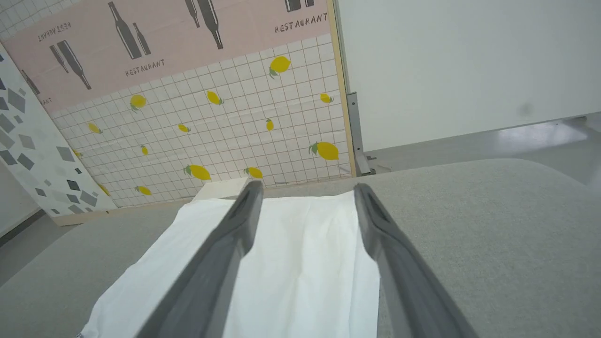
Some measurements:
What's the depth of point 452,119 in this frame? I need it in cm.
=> 98.3 cm
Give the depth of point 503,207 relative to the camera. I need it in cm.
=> 30.1 cm
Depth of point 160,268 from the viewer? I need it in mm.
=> 333 mm
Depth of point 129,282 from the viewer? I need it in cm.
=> 31.9 cm
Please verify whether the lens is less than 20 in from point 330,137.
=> no
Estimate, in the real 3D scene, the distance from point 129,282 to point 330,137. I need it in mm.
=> 739 mm
